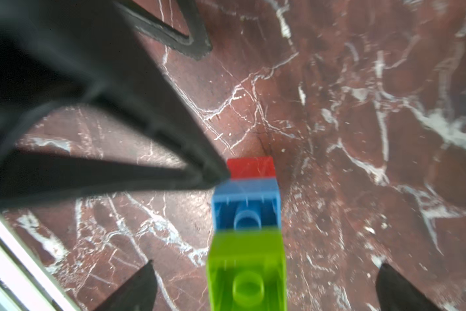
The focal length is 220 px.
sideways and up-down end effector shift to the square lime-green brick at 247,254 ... 0.8 cm left, then 1.1 cm up
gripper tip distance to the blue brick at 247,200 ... 3.1 cm
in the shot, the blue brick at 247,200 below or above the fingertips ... above
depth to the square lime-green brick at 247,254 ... 9.1 cm
